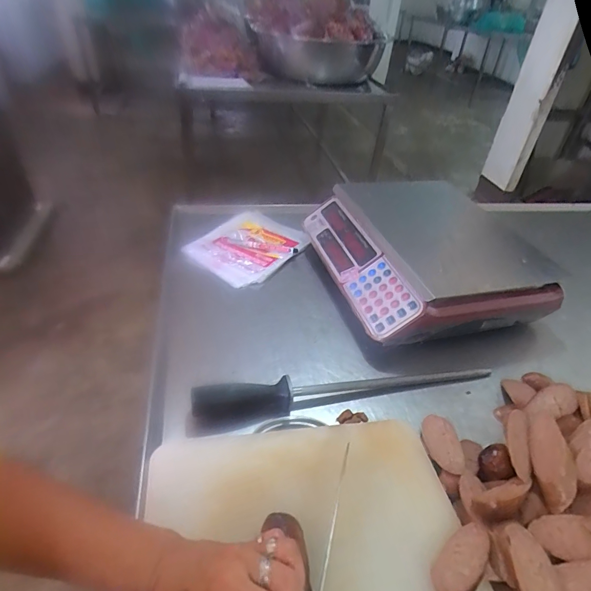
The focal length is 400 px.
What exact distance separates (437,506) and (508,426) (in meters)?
0.122

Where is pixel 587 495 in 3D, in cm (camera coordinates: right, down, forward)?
(27.7, 19.0, 37.9)

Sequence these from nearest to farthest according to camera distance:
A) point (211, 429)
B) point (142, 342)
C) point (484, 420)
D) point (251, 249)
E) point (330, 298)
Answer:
point (211, 429) < point (484, 420) < point (330, 298) < point (251, 249) < point (142, 342)

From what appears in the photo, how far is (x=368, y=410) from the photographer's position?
522 mm

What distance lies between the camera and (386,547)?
14.18 inches

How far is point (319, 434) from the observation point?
0.443m

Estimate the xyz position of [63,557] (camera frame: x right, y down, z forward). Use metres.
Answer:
(-0.166, 0.187, 0.285)

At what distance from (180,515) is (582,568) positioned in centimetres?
35.3

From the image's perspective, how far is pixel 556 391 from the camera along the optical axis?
1.597ft

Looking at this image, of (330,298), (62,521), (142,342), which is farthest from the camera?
(142,342)

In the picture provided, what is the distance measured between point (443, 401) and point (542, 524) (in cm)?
19.1

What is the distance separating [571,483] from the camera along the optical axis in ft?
1.238

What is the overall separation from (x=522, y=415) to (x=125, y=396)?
4.540 ft

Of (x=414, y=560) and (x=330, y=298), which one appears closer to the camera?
(x=414, y=560)

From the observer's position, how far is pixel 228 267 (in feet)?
2.380

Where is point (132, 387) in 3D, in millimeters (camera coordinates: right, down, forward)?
(-610, 345, 1496)

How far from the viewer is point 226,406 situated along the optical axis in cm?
47.8

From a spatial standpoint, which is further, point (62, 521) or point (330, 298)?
point (330, 298)

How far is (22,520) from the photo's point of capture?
281 millimetres

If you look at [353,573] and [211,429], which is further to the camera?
[211,429]

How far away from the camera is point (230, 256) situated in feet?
2.424

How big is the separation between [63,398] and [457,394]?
1419 millimetres

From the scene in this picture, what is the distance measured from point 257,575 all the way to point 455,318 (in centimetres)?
43.8
